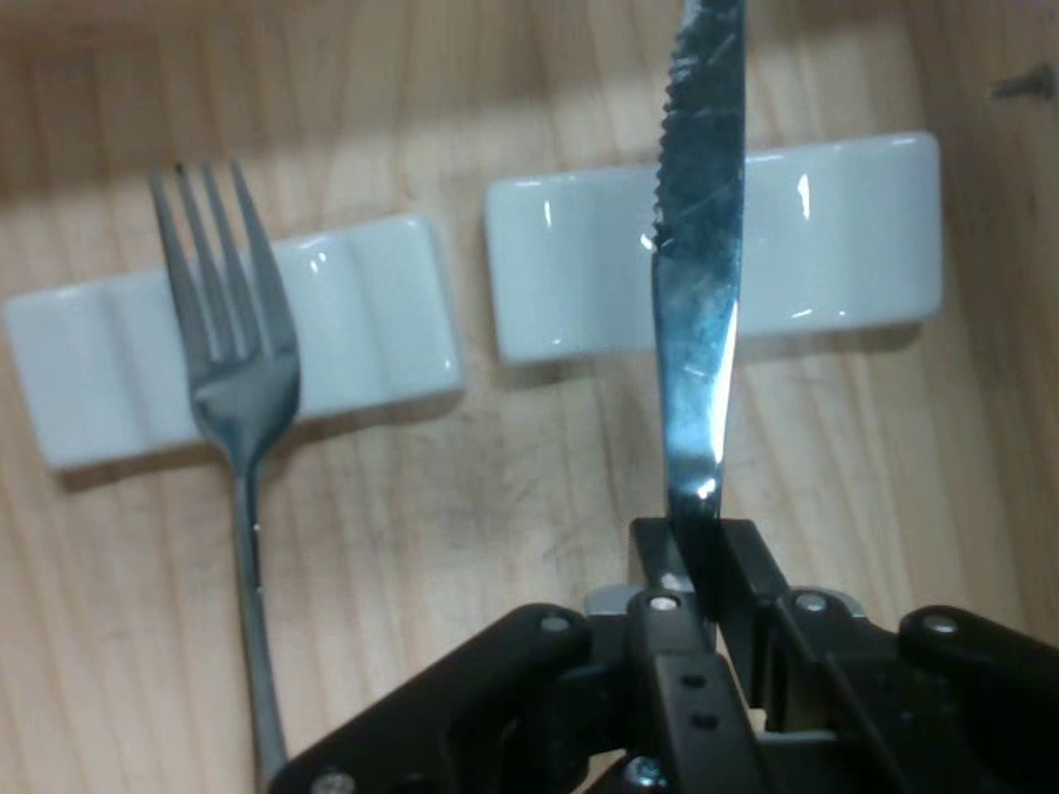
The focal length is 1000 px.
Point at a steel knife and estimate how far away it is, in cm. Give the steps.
Position in the image: (695, 315)
Opposite edges: (652, 265), (739, 269)
Span in pixels = √((739 − 652)² + (269 − 265)²) = 87 px
Physical span ≈ 1.5 cm
Distance = focal length × physical span ÷ span in pixels = 1000 × 1.5 ÷ 87 = 17.2 cm
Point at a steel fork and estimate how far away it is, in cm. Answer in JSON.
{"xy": [232, 364], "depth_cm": 24.4}
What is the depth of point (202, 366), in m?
0.245
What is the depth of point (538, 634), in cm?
13.2
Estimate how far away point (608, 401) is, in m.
0.261
